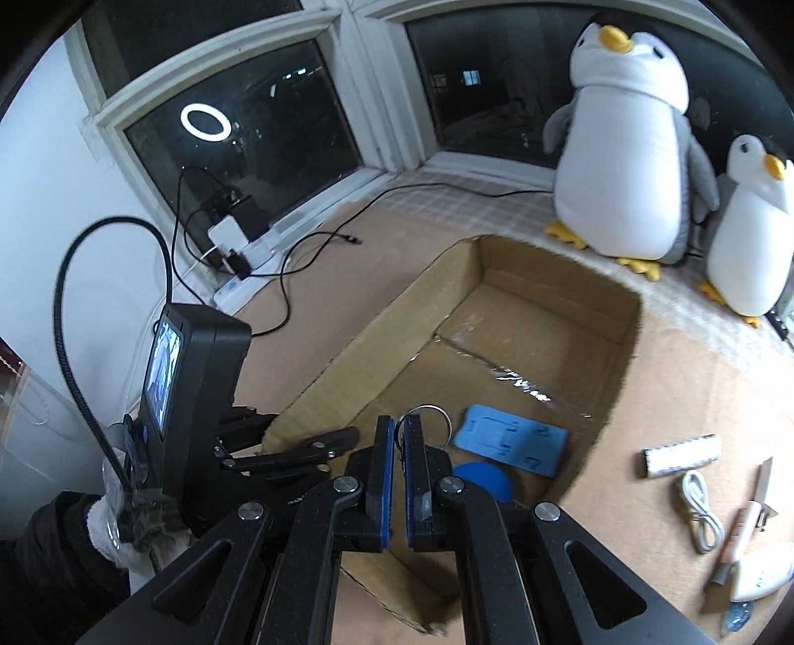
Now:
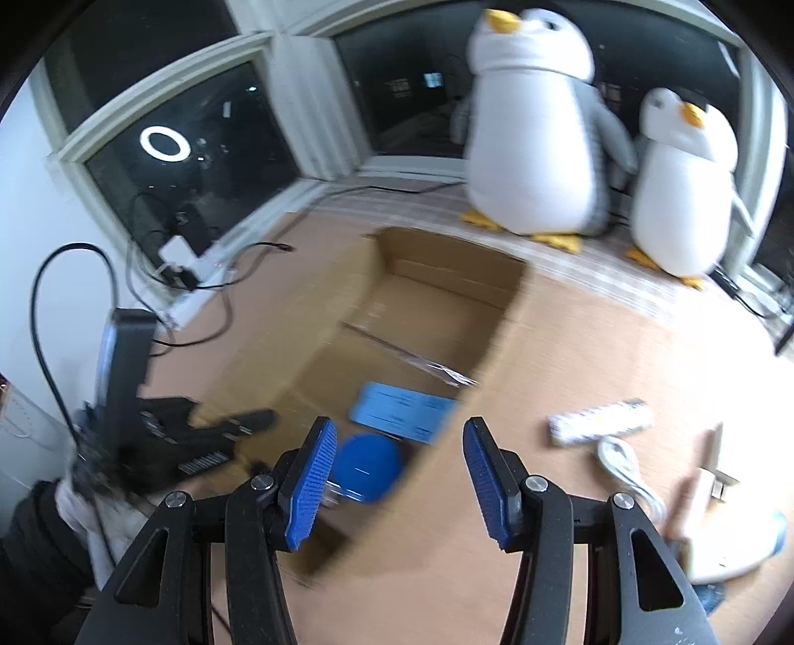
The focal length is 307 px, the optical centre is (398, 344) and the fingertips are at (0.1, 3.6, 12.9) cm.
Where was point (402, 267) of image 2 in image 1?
[495, 276]
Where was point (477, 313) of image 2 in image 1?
[575, 336]
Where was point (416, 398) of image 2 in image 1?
[523, 424]
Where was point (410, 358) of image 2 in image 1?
[512, 379]
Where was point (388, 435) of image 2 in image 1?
[498, 464]
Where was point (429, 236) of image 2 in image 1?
[531, 250]
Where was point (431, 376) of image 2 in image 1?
[535, 400]
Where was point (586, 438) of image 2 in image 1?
[671, 469]
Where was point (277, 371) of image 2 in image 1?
[364, 384]
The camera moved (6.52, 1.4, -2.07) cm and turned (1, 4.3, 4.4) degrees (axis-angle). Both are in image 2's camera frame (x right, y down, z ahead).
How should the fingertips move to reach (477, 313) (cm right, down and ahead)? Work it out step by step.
Same point in image 1: (575, 336)
Lens distortion: too large to triangulate
Depth by eye: about 26.6 cm
Right of the camera: about 7.0 cm
Down from the camera: about -2.8 cm
From the fingertips = (right, down, depth) - fingertips = (7.0, -2.8, 26.6) - (0.1, 3.6, 12.9) = (6.9, -6.4, 13.7) cm
Would the fingertips close on that exact spot? no
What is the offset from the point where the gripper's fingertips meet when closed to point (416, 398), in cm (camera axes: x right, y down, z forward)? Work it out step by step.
Same point in image 1: (523, 424)
Lens distortion: too large to triangulate
Depth by eye: about 22.8 cm
Right of the camera = (x - centre x) * depth / focal length = (416 - 398) * 22.8 / 307 = 1.3 cm
Down from the camera = (y - centre y) * depth / focal length = (398 - 344) * 22.8 / 307 = 4.0 cm
From the fingertips = (right, down, depth) - fingertips = (1.3, 4.0, 22.8) - (0.1, 3.6, 12.9) = (1.2, 0.4, 9.9) cm
Would the fingertips close on that exact spot? no
